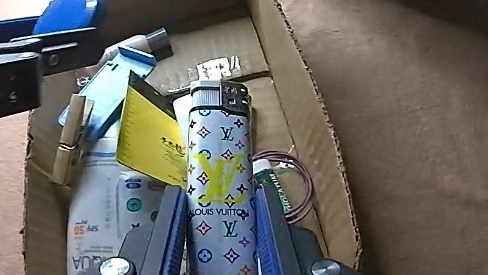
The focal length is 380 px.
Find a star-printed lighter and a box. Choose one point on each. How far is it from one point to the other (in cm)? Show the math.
Star-printed lighter: at (223, 264), depth ≈ 10.6 cm
Box: at (219, 11), depth ≈ 32.2 cm
Offset in the image plane ≈ 12.6 cm
Depth offset = 32.2 - 10.6 = 21.6 cm
Straight-line distance = sqrt(offset in the image plane^2 + depth offset^2) = sqrt(12.6^2 + 21.6^2) = 25.0 cm
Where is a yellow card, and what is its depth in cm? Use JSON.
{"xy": [151, 143], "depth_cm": 20.5}
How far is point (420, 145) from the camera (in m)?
0.233
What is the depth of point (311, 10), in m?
0.314
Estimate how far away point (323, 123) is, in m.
0.187
